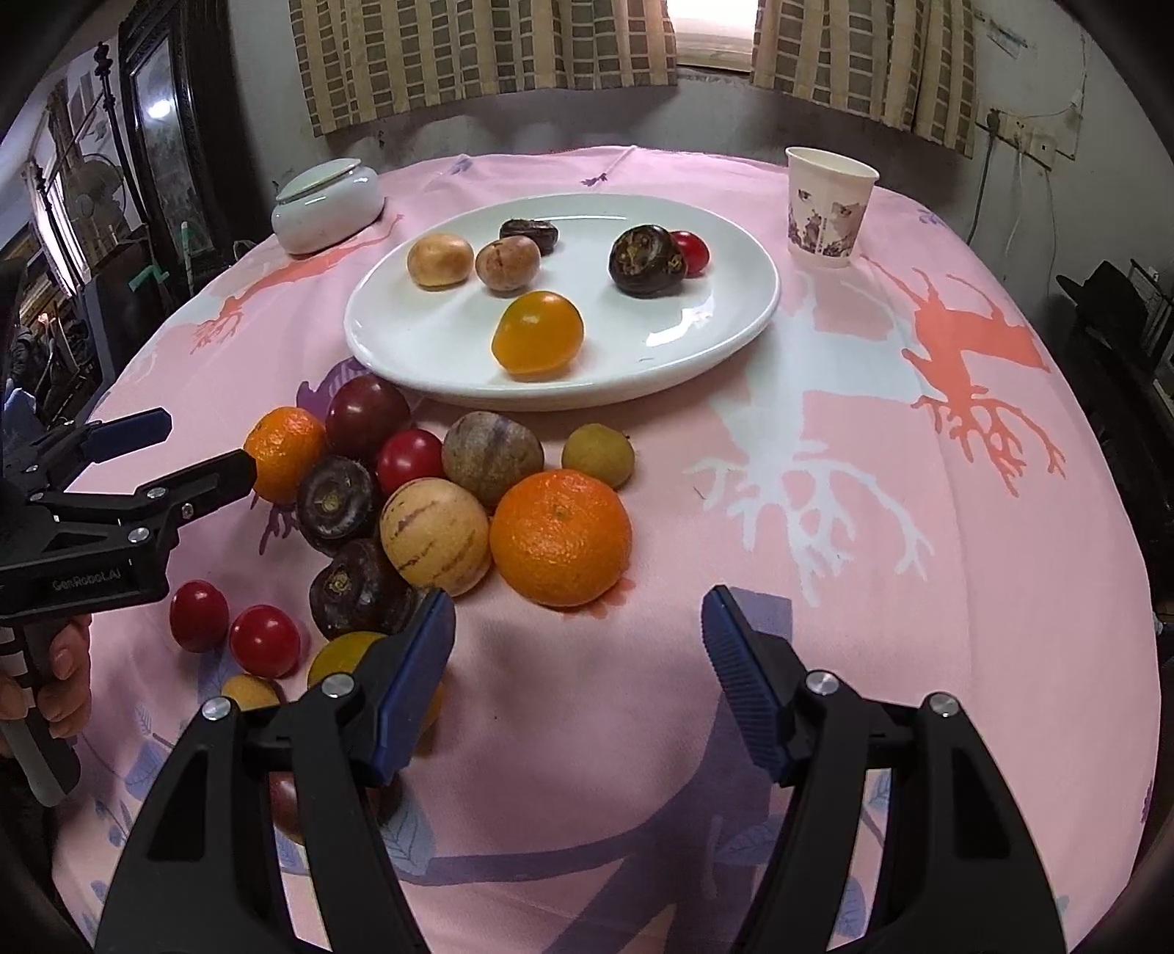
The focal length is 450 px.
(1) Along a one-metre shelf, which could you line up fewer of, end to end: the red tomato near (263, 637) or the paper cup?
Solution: the paper cup
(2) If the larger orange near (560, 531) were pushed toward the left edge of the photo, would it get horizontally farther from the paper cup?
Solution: yes
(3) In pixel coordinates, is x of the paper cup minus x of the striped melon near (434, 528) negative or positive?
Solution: positive
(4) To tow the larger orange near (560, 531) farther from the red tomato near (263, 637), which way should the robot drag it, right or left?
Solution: right
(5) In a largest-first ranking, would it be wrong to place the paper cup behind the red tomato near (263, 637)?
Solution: yes
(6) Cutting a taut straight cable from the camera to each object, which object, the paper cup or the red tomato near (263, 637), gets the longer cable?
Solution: the paper cup
